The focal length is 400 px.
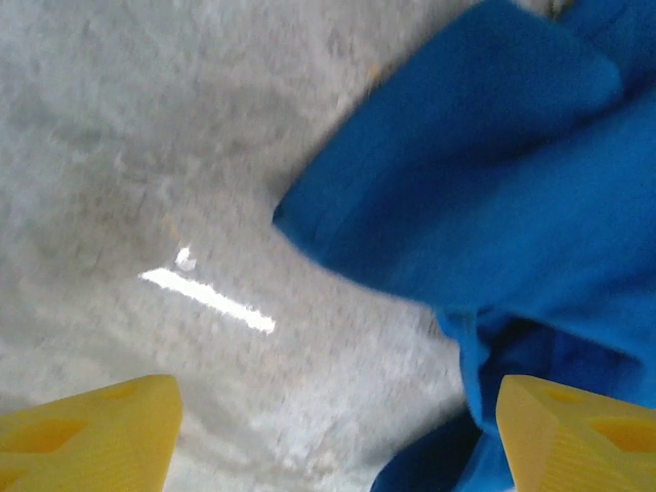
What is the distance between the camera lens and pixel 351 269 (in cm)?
11.6

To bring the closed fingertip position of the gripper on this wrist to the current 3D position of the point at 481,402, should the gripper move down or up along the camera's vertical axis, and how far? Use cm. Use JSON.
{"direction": "down", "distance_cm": 2.9}

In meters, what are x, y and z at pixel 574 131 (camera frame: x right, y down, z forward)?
(0.068, -0.032, 0.112)

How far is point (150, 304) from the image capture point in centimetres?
11.5

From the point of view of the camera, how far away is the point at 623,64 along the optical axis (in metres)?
0.121

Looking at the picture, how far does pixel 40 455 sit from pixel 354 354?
0.380 ft

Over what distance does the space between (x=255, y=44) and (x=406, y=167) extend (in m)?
0.052

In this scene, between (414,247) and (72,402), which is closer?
(72,402)

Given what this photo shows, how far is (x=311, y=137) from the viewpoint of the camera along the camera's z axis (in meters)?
0.109

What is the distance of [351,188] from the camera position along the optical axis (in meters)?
0.114

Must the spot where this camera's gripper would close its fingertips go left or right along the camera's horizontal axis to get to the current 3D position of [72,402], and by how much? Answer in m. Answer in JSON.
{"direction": "left", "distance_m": 0.051}

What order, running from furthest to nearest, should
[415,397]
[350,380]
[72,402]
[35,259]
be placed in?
[415,397] → [350,380] → [35,259] → [72,402]

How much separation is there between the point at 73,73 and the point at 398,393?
0.566ft

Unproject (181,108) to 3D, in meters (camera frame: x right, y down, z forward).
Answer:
(-0.035, -0.032, 0.093)

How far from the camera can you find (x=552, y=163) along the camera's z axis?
4.40 inches

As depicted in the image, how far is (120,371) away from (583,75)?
0.519ft

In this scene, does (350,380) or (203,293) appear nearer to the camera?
(203,293)

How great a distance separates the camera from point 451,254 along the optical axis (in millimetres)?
114

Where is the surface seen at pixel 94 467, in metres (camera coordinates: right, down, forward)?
(-0.038, 0.035, 0.063)

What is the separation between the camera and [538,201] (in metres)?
0.115

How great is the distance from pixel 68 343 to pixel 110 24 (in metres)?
0.083

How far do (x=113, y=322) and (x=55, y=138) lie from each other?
52 mm

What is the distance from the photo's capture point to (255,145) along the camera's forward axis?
10.4cm

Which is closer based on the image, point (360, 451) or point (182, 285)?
point (182, 285)

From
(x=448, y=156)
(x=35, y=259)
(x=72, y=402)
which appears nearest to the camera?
(x=72, y=402)

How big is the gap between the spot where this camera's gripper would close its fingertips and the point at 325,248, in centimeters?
4.2

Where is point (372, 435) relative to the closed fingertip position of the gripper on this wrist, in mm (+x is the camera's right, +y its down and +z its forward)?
(18, 59, 107)
